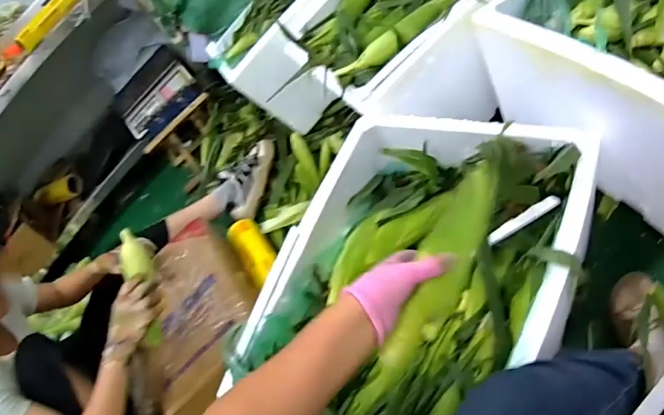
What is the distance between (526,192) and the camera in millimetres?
634

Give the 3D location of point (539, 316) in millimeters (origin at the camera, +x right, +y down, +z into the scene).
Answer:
(256, 135, 505)

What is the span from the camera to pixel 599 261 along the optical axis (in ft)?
2.589

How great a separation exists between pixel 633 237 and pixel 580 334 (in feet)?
0.839

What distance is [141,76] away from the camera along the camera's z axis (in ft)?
6.066

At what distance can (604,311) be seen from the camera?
2.406 feet

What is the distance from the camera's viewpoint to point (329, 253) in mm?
822

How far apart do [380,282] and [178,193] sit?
1476mm

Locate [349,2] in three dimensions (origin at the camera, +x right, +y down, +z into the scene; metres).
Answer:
(0.029, -0.479, 0.978)

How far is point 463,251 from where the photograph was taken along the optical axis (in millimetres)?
517

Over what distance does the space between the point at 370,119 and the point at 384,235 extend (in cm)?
22.8

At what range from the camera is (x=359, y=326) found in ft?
1.436

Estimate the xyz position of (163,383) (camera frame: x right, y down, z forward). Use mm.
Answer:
(-381, 372, 882)

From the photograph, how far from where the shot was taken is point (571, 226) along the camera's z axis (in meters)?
0.548

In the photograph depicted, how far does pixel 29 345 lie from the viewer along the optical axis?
77.7cm
